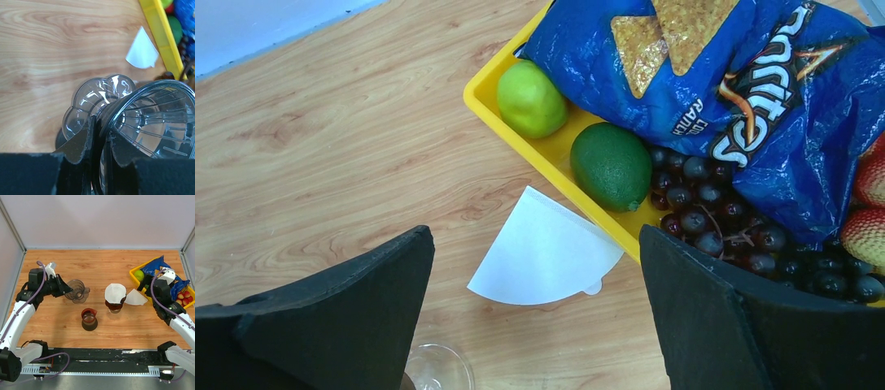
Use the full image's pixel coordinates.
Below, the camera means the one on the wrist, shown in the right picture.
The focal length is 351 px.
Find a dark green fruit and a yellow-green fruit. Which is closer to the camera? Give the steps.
Dark green fruit: pixel (611, 164), depth: about 27.3 cm
Yellow-green fruit: pixel (530, 100), depth: about 30.7 cm
Depths: 27.3 < 30.7
Closer: dark green fruit
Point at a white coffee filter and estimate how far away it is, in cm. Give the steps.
Location: (546, 256)
Edge pixels: (497, 236), (594, 294)
Apparent size = sqrt((594 - 497)^2 + (294 - 236)^2) = 113 px
Real size: about 10.9 cm
Depth = focal length * real size / apparent size = 351 * 10.9 / 113 = 33.9 cm
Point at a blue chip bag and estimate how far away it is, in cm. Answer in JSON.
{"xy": [724, 89], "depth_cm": 23.6}
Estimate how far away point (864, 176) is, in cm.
21.8
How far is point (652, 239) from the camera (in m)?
0.132
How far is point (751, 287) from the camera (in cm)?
8.0
